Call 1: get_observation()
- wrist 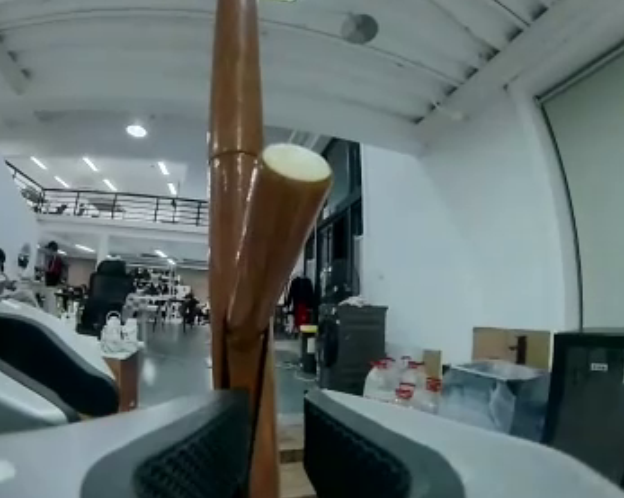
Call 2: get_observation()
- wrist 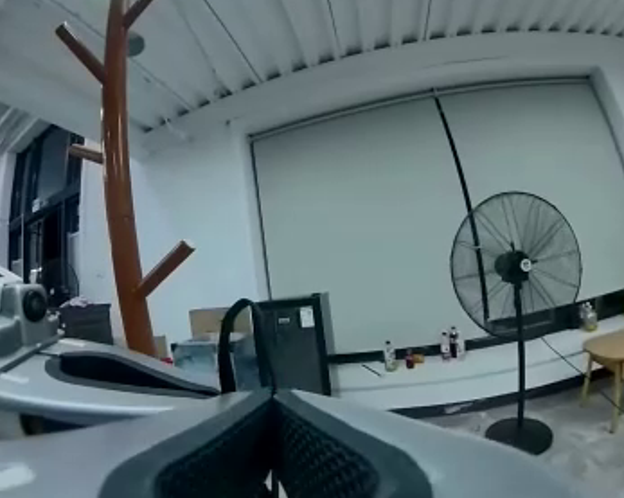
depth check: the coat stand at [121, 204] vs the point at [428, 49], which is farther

point at [428, 49]

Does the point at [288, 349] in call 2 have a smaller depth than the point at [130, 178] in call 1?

Yes.

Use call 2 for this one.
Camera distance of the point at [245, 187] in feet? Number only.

7.4

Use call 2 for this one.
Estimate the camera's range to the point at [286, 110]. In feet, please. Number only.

7.3

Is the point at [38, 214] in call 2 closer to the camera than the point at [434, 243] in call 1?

No.

